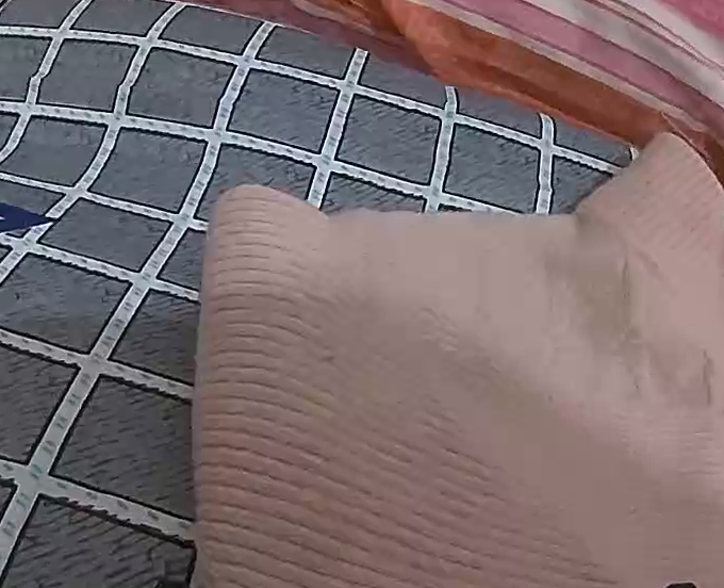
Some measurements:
Query: Guess how far the spot at pixel (358, 376) is from the lens. Give it in mm.
Result: 137 mm
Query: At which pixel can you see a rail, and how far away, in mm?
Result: I can't tell, because I don't see any rail.
Query: need distance the spot at pixel (611, 346) to the sweater at (494, 444)
Give it in mm.
Result: 68 mm
Query: Depth of the spot at pixel (366, 125) from the viewer? Give it in mm.
Result: 247 mm
